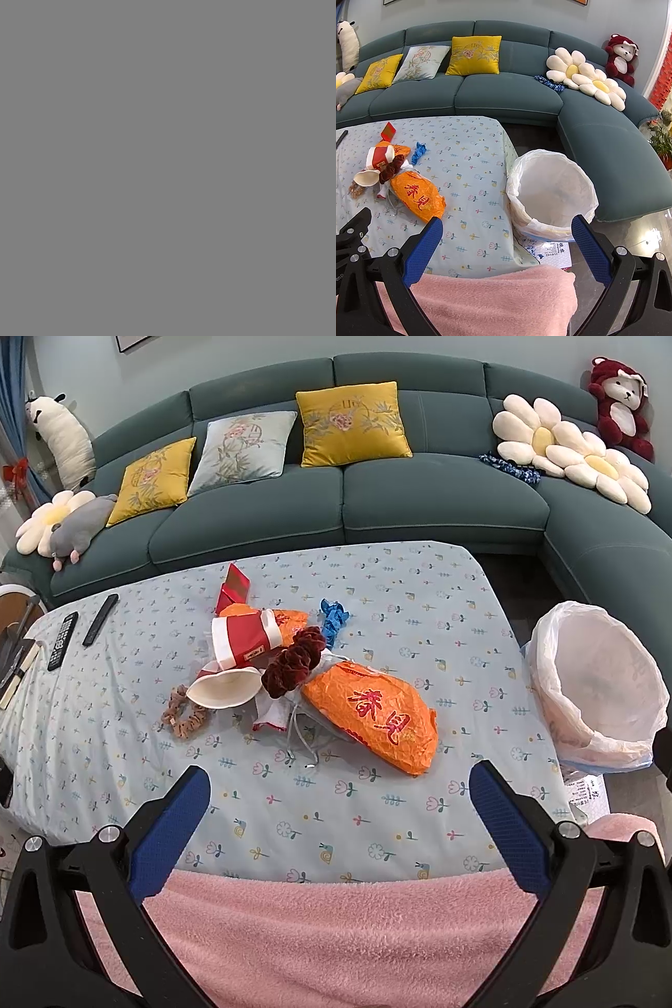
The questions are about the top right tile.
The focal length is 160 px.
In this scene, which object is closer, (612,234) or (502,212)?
(502,212)

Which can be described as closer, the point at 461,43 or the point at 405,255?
the point at 405,255

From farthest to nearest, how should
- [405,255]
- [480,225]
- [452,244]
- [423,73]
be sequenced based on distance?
[423,73] → [480,225] → [452,244] → [405,255]

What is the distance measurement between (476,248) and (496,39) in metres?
1.457

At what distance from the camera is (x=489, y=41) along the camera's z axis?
1.015 metres

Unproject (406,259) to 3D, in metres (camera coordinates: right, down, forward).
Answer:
(-0.050, 0.046, 0.061)

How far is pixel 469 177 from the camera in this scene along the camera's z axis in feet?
1.399

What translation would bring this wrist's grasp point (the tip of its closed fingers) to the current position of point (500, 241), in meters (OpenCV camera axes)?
(-0.013, 0.118, 0.196)

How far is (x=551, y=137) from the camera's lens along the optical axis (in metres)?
1.317

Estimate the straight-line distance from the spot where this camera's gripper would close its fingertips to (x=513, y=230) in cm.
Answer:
30.9

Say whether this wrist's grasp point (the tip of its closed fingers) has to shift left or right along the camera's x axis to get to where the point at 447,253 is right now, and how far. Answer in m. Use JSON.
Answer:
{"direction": "left", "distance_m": 0.126}

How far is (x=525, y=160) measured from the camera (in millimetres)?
432

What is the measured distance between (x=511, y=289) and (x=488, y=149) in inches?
15.59

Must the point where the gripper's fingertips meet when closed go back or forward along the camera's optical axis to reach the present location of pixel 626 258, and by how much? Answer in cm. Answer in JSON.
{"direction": "back", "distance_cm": 7.3}

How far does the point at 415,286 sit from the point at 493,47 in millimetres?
1479

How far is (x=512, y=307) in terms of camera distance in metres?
0.183

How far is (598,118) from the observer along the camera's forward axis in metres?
0.831

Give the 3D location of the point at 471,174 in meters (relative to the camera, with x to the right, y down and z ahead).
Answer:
(-0.090, 0.017, 0.434)

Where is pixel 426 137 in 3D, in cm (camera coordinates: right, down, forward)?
(-27.3, -11.0, 51.7)

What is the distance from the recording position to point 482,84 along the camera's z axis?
3.170ft

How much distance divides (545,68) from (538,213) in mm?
1287

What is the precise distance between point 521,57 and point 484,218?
1385mm

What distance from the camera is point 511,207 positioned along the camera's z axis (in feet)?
1.217

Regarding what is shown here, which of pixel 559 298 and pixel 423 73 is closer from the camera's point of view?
pixel 559 298

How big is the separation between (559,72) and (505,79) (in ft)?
1.785

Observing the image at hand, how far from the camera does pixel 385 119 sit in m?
0.882

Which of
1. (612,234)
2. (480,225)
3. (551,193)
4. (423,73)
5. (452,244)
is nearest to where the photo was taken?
(452,244)
